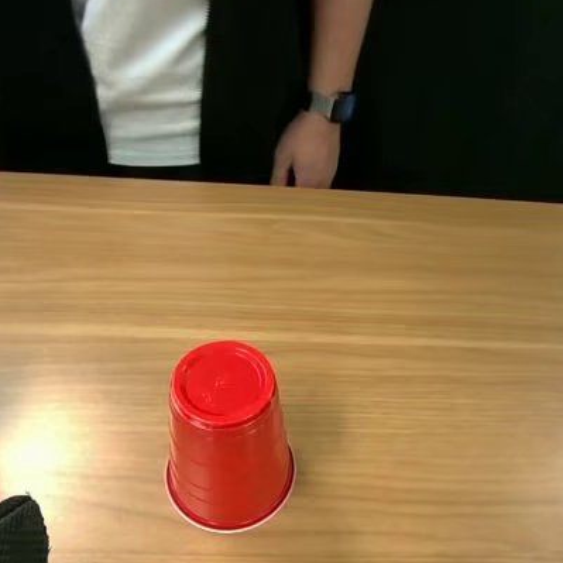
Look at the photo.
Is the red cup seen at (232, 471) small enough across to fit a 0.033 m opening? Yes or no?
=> No
